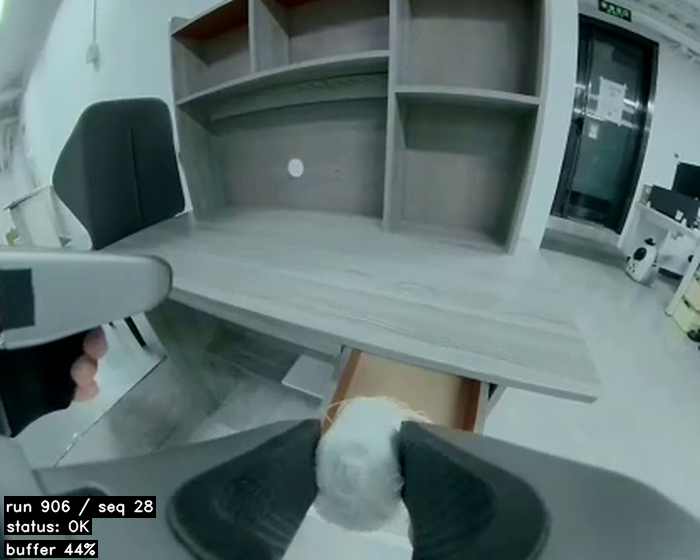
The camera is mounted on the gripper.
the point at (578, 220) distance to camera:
90.5 inches
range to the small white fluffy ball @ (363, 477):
3.1 inches
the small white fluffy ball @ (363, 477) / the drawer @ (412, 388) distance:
11.3 inches
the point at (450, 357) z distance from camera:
8.8 inches
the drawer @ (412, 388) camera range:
13.4 inches
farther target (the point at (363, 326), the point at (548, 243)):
the point at (548, 243)
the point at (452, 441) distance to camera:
2.6 inches
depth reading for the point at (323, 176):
26.0 inches
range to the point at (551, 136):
15.6 inches
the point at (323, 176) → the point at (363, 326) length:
20.4 inches
